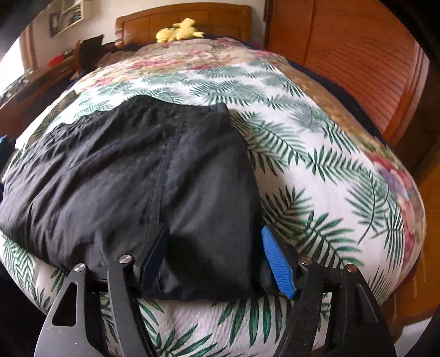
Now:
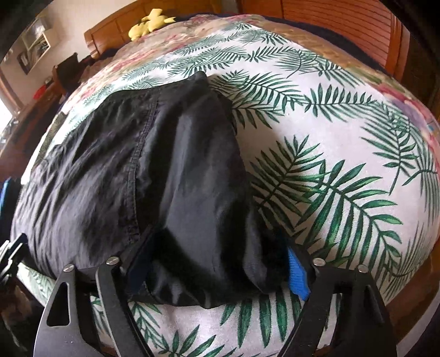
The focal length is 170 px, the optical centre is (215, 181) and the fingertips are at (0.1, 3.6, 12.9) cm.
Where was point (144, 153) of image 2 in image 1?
[172, 167]
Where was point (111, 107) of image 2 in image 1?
[137, 111]
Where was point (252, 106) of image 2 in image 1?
[264, 152]
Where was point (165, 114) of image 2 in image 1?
[191, 137]
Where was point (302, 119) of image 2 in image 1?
[302, 174]
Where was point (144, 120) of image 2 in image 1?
[170, 135]
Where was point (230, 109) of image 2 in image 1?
[246, 150]
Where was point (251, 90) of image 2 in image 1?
[265, 136]
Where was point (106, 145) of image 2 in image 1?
[130, 147]
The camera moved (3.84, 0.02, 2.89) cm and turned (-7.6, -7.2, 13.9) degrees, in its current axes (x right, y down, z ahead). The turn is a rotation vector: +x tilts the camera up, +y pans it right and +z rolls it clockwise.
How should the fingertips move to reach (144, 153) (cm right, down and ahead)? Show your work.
In image 1: (172, 167)
Lens distortion: too large to triangulate
Depth by eye ≈ 14.5 cm
Right of the camera ≈ -6.5 cm
Down from the camera ≈ -2.6 cm
From the fingertips = (right, down, depth) − fingertips = (-6.5, -2.6, 14.5) − (0.1, 3.6, 12.9) = (-6.6, -6.2, 1.6) cm
Between the fingers? no
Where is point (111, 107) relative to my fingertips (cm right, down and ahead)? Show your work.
In image 1: (137, 111)
Lens distortion: too large to triangulate
Depth by eye ≈ 21.8 cm
Right of the camera ≈ -16.9 cm
Down from the camera ≈ -12.2 cm
From the fingertips = (right, down, depth) − fingertips = (-16.9, -12.2, 21.8) − (0.1, 3.6, 12.9) = (-17.0, -15.8, 8.9) cm
Between the fingers? no
